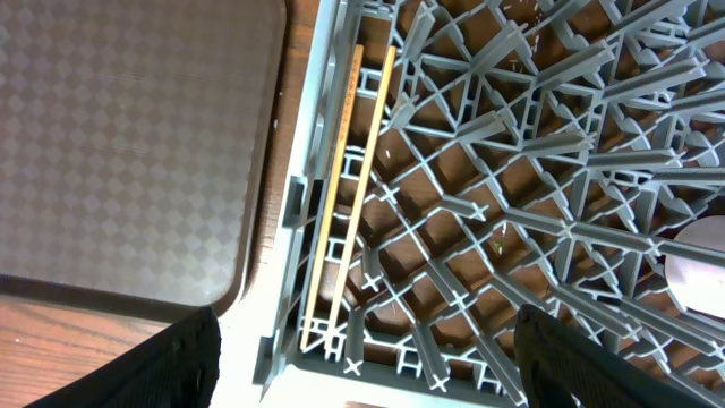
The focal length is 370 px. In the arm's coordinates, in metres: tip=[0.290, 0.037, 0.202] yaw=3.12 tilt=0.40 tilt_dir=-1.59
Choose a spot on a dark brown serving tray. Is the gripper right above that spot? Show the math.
Dark brown serving tray: pixel (139, 77)
Spot straight below the gripper: (359, 237)
Offset right in the picture ≈ -0.182 m
Offset up in the picture ≈ 0.129 m
Picture right, in the arm's axes = (cos(yaw), sin(yaw)) = (cos(3.12), sin(3.12)) = (-1.000, 0.022)
Picture up, in the arm's axes = (-sin(yaw), cos(yaw)) = (-0.022, -1.000)
Move = offset right × picture right + offset up × picture up = -0.182 × (-1.000, 0.022) + 0.129 × (-0.022, -1.000) = (0.179, -0.133) m
New position = tip + move = (0.290, 0.037) + (0.179, -0.133) = (0.469, -0.096) m
Length of the move = √(0.179² + (-0.133)²) = 0.223 m
Lined up (within 0.02 m)? 0.223 ≥ 0.02, so no
